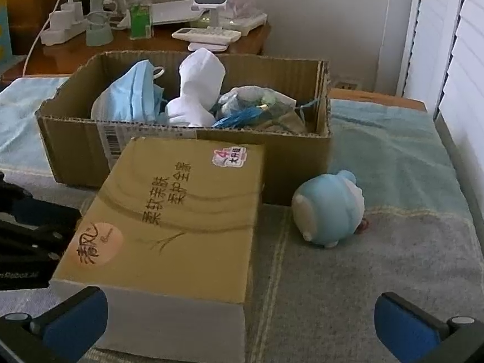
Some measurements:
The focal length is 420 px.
**Question:** To pick up the light blue plush toy at <329, 203>, how wide is it across (cm)?
**Answer:** 4.8

**Question:** Tell me how far into the scene the cardboard box at <165, 236> sits, measured from the camera. I need it in cm.
**Answer:** 20.4

**Question:** Find the distance between the light blue plush toy at <329, 203> and the camera. I need it in cm.
**Answer:** 26.0

